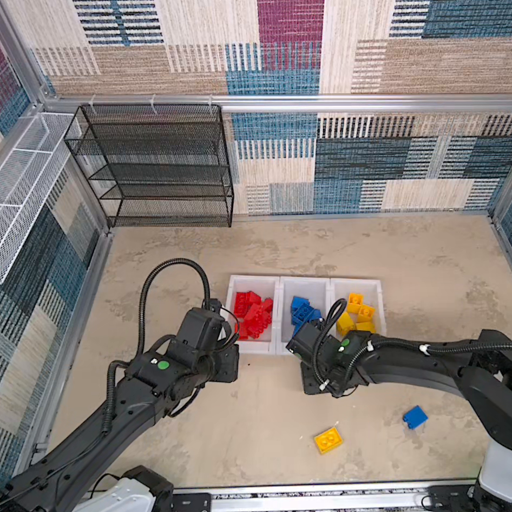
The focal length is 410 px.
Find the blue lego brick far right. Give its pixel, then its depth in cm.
(415, 417), 85.2 cm
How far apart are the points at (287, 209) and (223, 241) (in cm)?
22.4
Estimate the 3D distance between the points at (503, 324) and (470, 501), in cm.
42.4
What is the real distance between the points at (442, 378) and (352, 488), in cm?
39.7
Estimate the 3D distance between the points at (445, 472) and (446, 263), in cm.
52.7
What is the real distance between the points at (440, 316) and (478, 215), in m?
0.43
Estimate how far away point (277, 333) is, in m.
0.91
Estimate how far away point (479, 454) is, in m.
0.82
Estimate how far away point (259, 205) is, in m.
1.23
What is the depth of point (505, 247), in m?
1.21
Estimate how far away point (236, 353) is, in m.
0.76
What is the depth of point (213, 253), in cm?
115.5
